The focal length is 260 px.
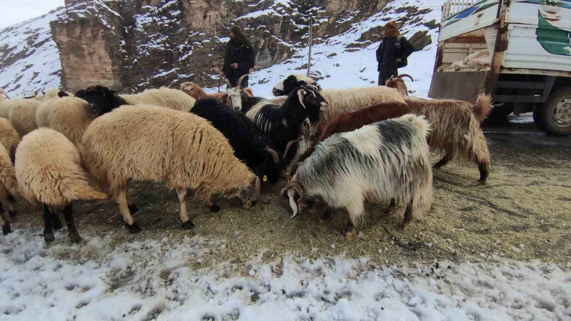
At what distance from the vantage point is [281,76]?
1983cm

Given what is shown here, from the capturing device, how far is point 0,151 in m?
3.16

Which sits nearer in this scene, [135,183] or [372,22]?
[135,183]

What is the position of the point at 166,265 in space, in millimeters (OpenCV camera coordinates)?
(-1209, 1064, 2590)

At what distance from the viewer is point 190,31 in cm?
2319

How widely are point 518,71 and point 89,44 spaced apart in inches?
1020

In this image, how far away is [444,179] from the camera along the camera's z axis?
14.3ft

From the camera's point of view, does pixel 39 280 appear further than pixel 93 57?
No

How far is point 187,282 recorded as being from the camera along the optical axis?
236 cm

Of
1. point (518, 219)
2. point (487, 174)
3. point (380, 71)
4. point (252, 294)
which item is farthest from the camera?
point (380, 71)

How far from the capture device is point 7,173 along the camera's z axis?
3127 mm

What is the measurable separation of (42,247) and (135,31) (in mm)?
25847

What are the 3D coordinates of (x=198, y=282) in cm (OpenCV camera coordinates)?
(-80, 112, 236)

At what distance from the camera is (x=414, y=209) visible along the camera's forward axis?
2912 millimetres

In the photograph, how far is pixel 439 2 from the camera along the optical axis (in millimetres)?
21031

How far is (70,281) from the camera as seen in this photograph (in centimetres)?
241

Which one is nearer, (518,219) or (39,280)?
(39,280)

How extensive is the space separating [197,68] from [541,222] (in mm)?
24120

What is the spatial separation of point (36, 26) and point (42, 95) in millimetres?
49944

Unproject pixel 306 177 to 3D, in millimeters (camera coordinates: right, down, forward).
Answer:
(244, 199, 2936)

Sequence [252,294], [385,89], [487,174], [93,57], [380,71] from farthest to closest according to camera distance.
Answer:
[93,57] > [380,71] > [385,89] > [487,174] > [252,294]

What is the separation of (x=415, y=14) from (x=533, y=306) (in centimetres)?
2446

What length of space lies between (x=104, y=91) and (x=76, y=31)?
21.6 m
